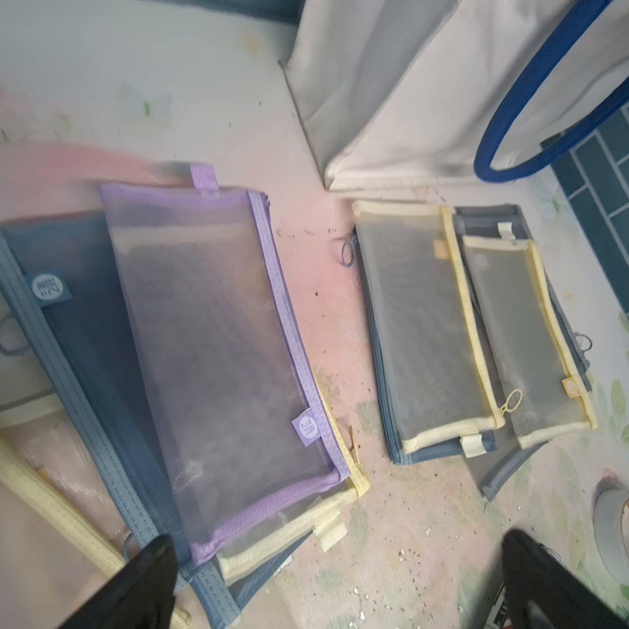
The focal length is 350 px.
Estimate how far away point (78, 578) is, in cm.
20.1
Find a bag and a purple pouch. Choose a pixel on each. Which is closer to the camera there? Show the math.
Bag: pixel (432, 90), depth ≈ 28.6 cm
Purple pouch: pixel (247, 442), depth ≈ 24.0 cm
Compare the depths: 24.0 < 28.6
Closer: purple pouch
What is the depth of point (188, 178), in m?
0.303
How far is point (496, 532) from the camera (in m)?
0.333
